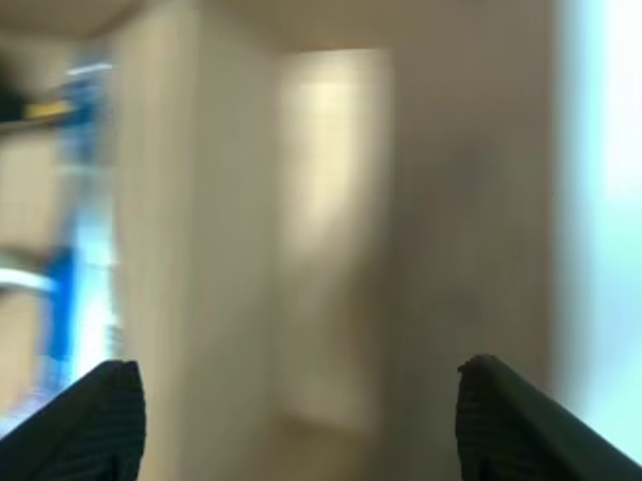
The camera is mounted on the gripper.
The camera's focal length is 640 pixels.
<question>How should I move, left or right, to get my gripper in line with the box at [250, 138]?</question>
<answer>Left, judging by the image.</answer>
<question>How far back from the lens is the box?</question>
<answer>Maybe 33.2 centimetres.</answer>
